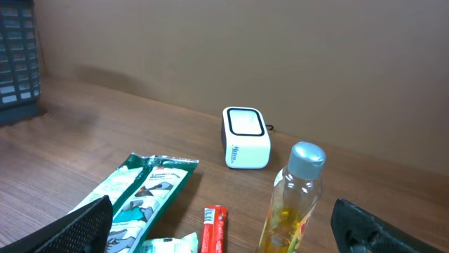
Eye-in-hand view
Relative to the gripper, the bottle seen at x=298, y=197 is on the right.
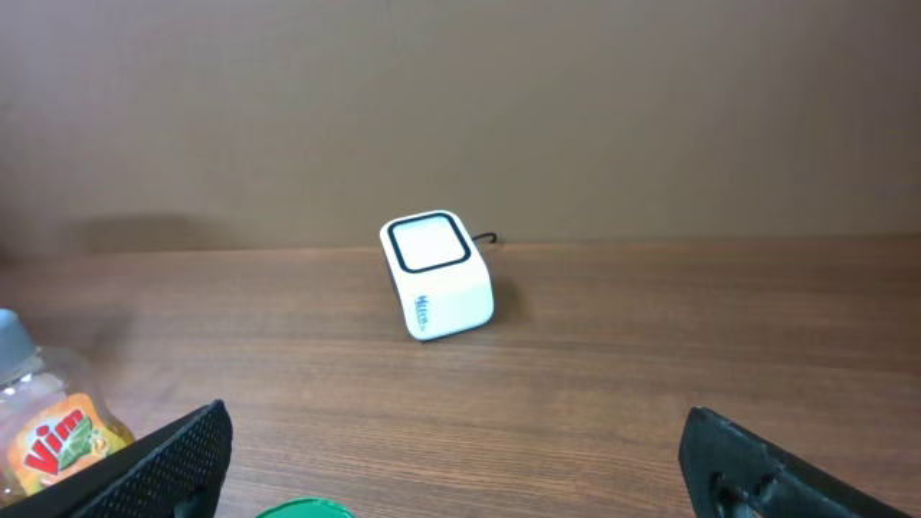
Relative to the gripper, the bottle seen at x=36, y=432 is on the left.
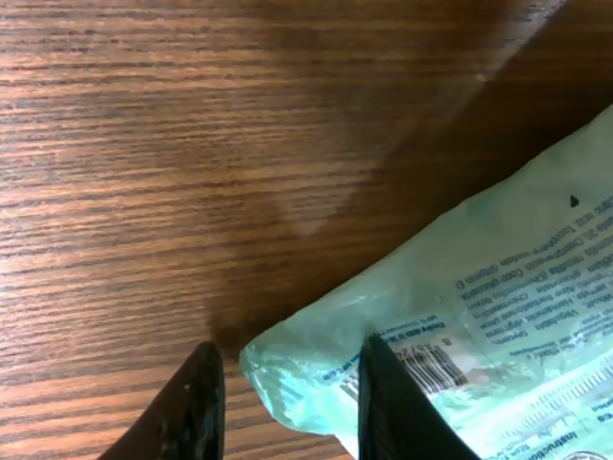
Relative to the gripper, the small barcode seen at x=429, y=364 is on the right.
